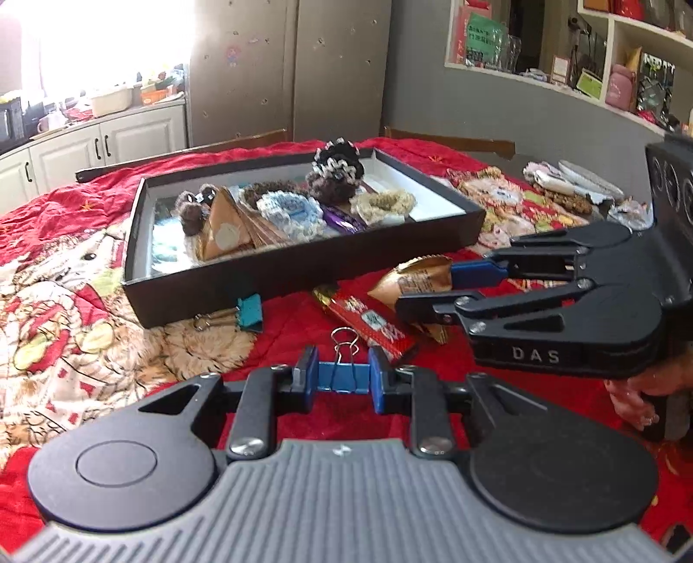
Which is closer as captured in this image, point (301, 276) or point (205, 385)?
point (205, 385)

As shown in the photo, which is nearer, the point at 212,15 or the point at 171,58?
the point at 212,15

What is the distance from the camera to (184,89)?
137.3cm

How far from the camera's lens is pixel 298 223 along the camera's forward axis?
27.6cm

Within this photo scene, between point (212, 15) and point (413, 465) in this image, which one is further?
point (212, 15)

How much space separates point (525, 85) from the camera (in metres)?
0.85

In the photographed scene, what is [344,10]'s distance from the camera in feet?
3.51

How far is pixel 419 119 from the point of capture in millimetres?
1355

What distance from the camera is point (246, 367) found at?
0.592 ft

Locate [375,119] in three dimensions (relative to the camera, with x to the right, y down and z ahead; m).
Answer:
(0.161, -0.777, 1.476)

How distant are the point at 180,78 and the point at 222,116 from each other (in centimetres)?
57.5

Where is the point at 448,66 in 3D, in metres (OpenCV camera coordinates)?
(0.446, -0.887, 1.107)

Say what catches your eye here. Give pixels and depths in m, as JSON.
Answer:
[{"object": "blue binder clip", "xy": [344, 383], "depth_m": 0.127}, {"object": "red candy bar", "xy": [368, 323], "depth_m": 0.205}, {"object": "black tray", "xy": [302, 269], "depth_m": 0.228}, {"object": "teal binder clip", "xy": [249, 312], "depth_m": 0.208}]

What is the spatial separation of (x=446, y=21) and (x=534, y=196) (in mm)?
1109

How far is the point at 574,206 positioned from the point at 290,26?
1.24 meters

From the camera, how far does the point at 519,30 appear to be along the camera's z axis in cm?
162.4

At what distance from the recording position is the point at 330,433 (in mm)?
150

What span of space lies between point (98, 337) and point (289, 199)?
21.1cm
